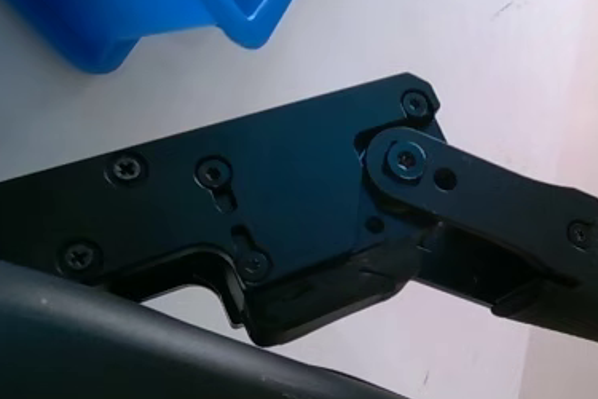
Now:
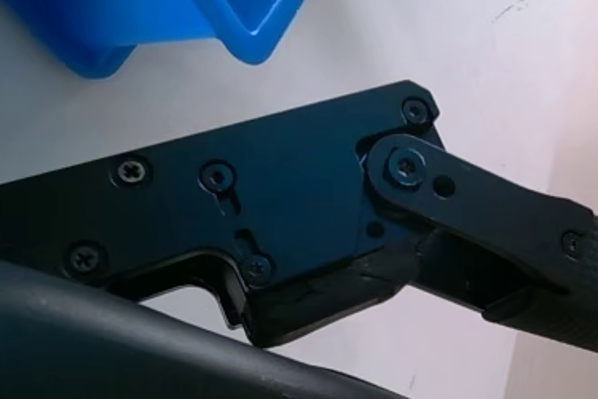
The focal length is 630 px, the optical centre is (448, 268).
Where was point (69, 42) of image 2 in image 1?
[70, 37]
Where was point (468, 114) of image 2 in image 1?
[471, 110]
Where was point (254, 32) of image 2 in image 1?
[251, 17]
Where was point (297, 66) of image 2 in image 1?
[298, 63]
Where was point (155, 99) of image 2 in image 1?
[157, 96]
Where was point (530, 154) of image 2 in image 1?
[535, 151]
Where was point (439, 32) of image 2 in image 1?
[439, 30]
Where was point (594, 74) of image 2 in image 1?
[596, 70]
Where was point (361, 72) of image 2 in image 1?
[362, 69]
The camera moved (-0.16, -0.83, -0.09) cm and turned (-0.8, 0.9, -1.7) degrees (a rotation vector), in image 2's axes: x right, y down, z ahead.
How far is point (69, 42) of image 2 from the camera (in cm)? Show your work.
Match in image 1: (70, 37)
Lens distortion: small
With the camera's turn undone = (70, 37) rotated by (0.8, -0.9, 1.7) degrees = (62, 13)
Shift in y = 13 - 42 = -29 px
Pixels from centre = 13 - 268 = -255 px
Depth = (focal length × move down - pixels from centre × move ahead) / shift = (630 × (-0.83) - (-255) × (-0.09)) / (-29) = (-522.9 - 22.95) / (-29) = -545.85 / (-29) = 18.8 cm
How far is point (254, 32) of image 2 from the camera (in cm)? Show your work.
Match in image 1: (251, 17)
Lens distortion: small
With the camera's turn undone = (251, 17) rotated by (0.8, -0.9, 1.7) degrees = (247, 0)
Shift in y = 0 - 32 = -32 px
Pixels from centre = 0 - 268 = -268 px
Depth = (focal length × move down - pixels from centre × move ahead) / shift = (630 × (-0.83) - (-268) × (-0.09)) / (-32) = (-522.9 - 24.12) / (-32) = -547.02 / (-32) = 17.1 cm
